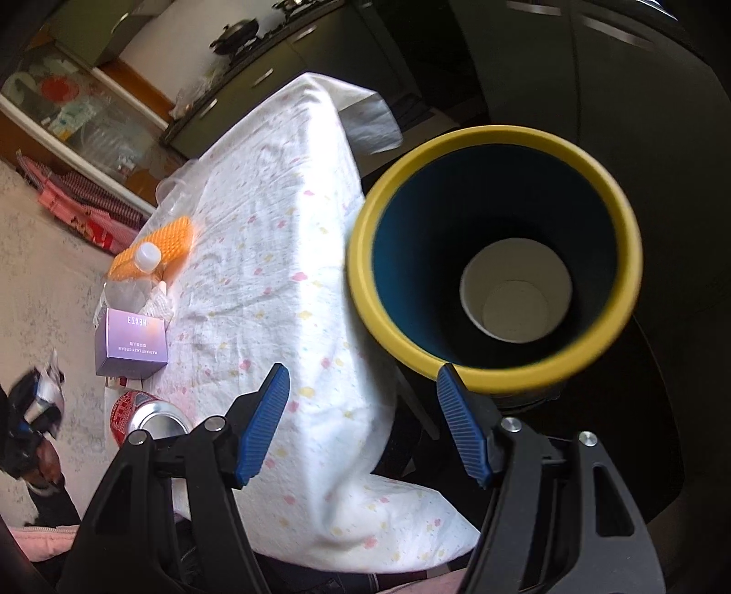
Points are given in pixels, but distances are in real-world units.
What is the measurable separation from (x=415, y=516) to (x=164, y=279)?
16.30 inches

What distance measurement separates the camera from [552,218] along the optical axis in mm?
233

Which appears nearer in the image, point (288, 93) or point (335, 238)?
point (335, 238)

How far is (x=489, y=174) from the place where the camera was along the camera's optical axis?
0.795 feet

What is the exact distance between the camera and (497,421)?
2.92 inches

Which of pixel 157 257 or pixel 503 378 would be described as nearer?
pixel 503 378

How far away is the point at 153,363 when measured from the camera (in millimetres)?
233

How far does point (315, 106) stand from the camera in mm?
304

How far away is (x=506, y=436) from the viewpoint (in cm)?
6.7

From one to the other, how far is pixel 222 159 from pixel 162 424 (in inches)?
16.45

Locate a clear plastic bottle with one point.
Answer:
[137, 274]

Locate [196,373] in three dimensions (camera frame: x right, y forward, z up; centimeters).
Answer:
(-14.7, 21.1, -6.5)

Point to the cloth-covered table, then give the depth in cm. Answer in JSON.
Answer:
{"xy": [283, 228], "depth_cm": 21.6}

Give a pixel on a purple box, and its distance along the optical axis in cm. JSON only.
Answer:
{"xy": [130, 340], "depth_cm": 21.0}

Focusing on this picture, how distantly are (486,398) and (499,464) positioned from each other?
0.028 m

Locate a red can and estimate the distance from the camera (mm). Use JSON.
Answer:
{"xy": [146, 416], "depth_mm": 151}

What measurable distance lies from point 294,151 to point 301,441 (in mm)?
271

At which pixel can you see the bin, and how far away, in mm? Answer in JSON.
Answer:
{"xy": [365, 283], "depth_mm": 214}

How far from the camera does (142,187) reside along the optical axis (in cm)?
92.1

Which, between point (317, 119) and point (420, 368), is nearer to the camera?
point (420, 368)

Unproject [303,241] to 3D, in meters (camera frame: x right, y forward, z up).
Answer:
(-0.044, 0.201, 0.043)

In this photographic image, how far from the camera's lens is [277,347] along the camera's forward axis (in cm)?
17.4

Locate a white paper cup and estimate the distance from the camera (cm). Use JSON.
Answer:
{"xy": [516, 292], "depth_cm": 30.2}
